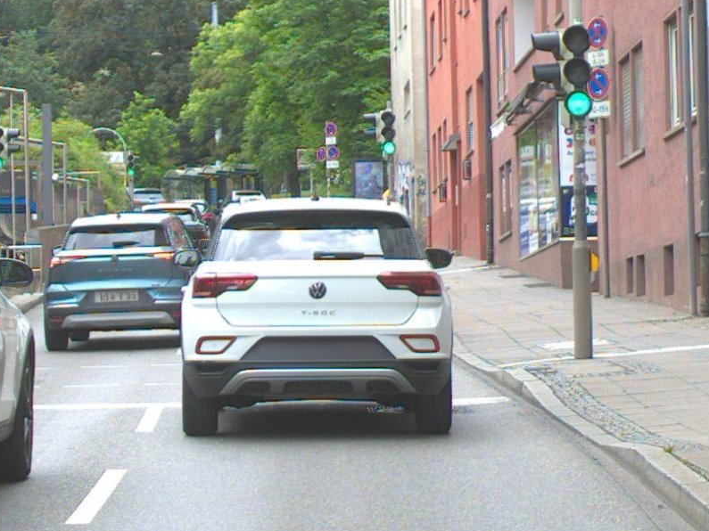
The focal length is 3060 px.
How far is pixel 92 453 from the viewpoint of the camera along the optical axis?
62.1ft

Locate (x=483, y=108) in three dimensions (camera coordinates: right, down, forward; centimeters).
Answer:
(292, -352, 6877)

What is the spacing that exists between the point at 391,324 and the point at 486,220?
4749 cm

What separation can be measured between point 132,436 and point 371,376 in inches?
95.8

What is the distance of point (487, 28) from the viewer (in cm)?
6591

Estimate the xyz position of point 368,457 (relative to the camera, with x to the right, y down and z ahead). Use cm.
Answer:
(9, 116, 1848)

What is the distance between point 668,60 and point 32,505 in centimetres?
2305

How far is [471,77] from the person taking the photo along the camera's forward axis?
7117cm

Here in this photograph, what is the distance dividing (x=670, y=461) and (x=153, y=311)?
17.7m

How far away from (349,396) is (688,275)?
17.5 metres

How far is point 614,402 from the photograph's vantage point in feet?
72.7

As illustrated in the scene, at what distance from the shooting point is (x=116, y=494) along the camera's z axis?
1618 centimetres

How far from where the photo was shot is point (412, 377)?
18.8 metres

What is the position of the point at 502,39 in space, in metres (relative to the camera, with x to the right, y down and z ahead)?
(3.03, -4.60, 62.56)

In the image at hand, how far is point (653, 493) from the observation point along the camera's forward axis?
16.2 meters

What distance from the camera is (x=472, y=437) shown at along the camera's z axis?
63.4 ft

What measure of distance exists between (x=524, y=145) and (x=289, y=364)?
39018mm

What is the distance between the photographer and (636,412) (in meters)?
21.3
